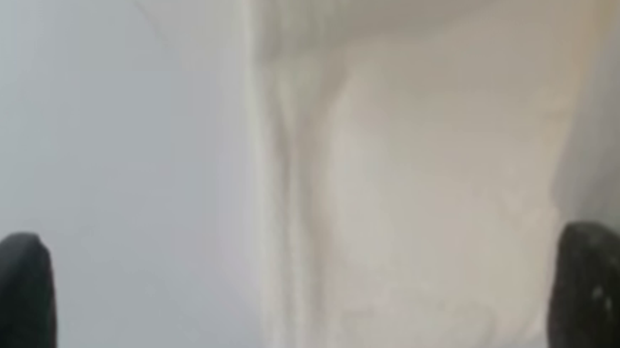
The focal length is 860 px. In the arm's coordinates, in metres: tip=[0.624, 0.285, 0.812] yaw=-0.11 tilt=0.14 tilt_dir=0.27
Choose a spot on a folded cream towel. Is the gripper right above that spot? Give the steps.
Folded cream towel: at (418, 134)
Where the gripper would land: (237, 65)
Error right in the image ≈ 0.043 m
Error up in the image ≈ -0.019 m
Image right, in the arm's axes = (cos(yaw), sin(yaw)) = (cos(-0.11), sin(-0.11)) = (0.994, -0.110)
Image up, in the arm's axes = (-sin(yaw), cos(yaw)) = (0.110, 0.994)
Move = error right · image right + error up · image up = 0.043 · (0.994, -0.110) + (-0.019) · (0.110, 0.994) = (0.041, -0.024) m
Target = tip + move = (0.624, 0.285) + (0.041, -0.024) = (0.665, 0.261) m
Length of the move = √(0.041² + (-0.024)²) = 0.048 m
Lined up (within 0.02 m)? 0.048 ≥ 0.02, so no
